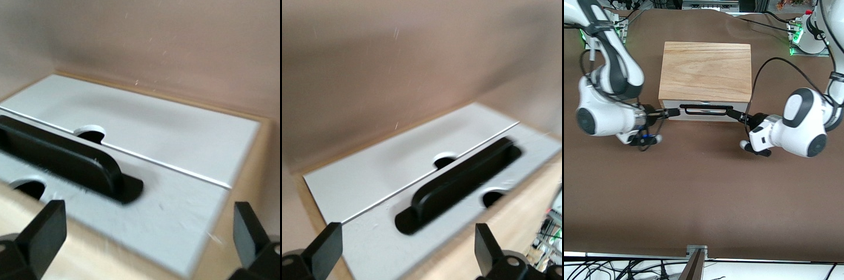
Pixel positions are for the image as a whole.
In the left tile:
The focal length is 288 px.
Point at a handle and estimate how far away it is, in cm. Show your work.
Position in the image: (59, 158)
Opposite edges: (50, 171), (64, 136)
Size in pixels = sqrt((64 - 50)^2 + (171 - 136)^2) = 38 px
Real size ≈ 3.7 cm
Depth = focal length * real size / size in pixels = 288 * 3.7 / 38 = 28.0 cm
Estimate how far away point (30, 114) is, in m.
0.35
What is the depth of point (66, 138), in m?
0.27
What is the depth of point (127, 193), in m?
0.24
